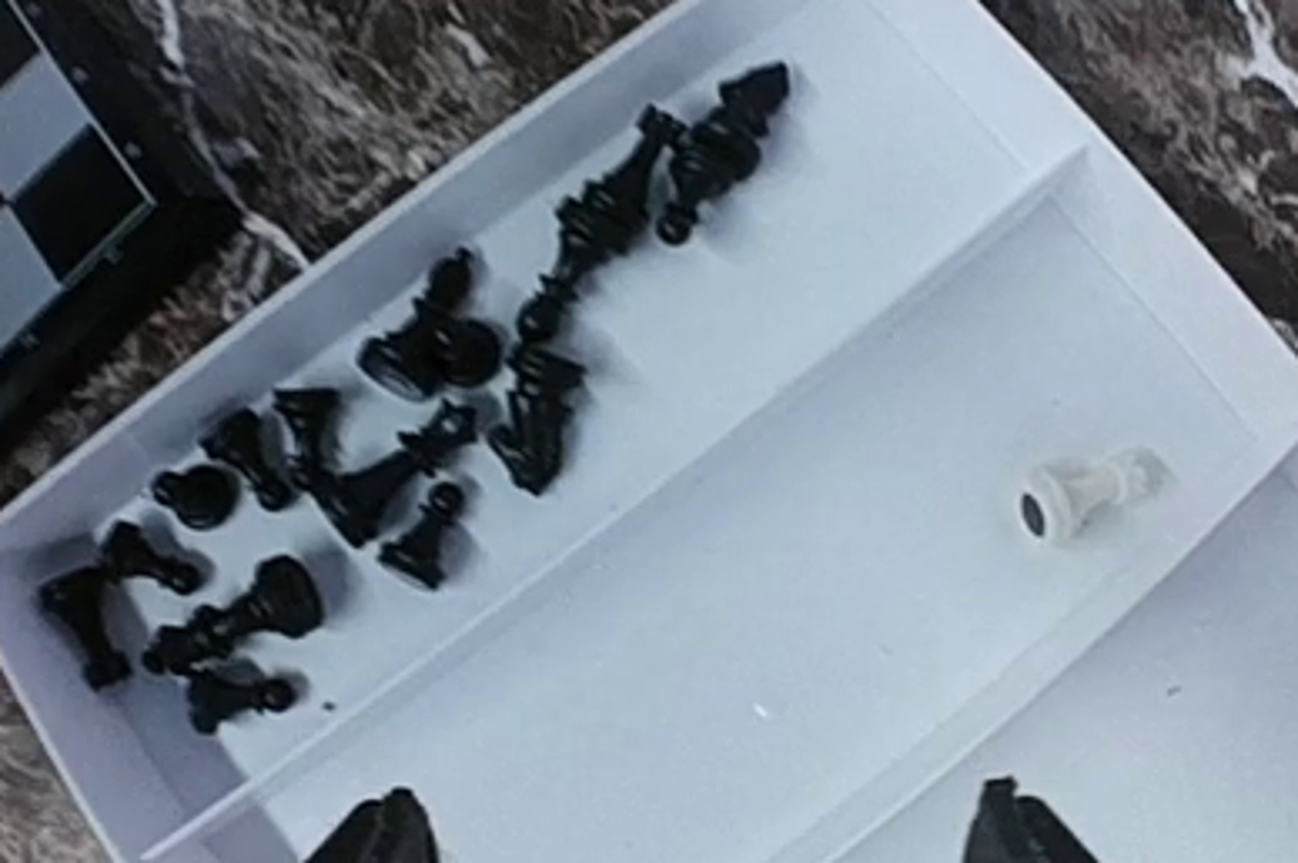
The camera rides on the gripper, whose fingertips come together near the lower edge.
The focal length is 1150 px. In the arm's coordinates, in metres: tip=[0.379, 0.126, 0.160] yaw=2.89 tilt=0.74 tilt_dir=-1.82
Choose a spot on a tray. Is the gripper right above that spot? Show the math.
Tray: pixel (720, 677)
Where the gripper would land: (710, 714)
Offset right in the picture: about 0.003 m
Offset up in the picture: about 0.008 m
Picture right, in the arm's axes = (cos(yaw), sin(yaw)) = (cos(2.89), sin(2.89)) = (-0.969, 0.249)
Picture up, in the arm's axes = (-sin(yaw), cos(yaw)) = (-0.249, -0.969)
Move = offset right * picture right + offset up * picture up = 0.003 * (-0.969, 0.249) + 0.008 * (-0.249, -0.969) = (-0.005, -0.007) m
Goal = tip + move = (0.379, 0.126) + (-0.005, -0.007) = (0.374, 0.119) m
Distance to move = sqrt((-0.005)^2 + (-0.007)^2) = 0.009 m
Lined up (within 0.02 m)? 0.009 < 0.02, so yes
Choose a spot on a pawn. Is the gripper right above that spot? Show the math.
Pawn: pixel (416, 550)
Where the gripper would land: (710, 714)
Offset right in the picture: about -0.063 m
Offset up in the picture: about 0.035 m
Picture right, in the arm's axes = (cos(yaw), sin(yaw)) = (cos(2.89), sin(2.89)) = (-0.969, 0.249)
Picture up, in the arm's axes = (-sin(yaw), cos(yaw)) = (-0.249, -0.969)
Move = offset right * picture right + offset up * picture up = -0.063 * (-0.969, 0.249) + 0.035 * (-0.249, -0.969) = (0.052, -0.050) m
Goal = tip + move = (0.379, 0.126) + (0.052, -0.050) = (0.431, 0.076) m
Distance to move = sqrt(0.052^2 + (-0.050)^2) = 0.072 m
Lined up (within 0.02 m)? 0.072 >= 0.02, so no
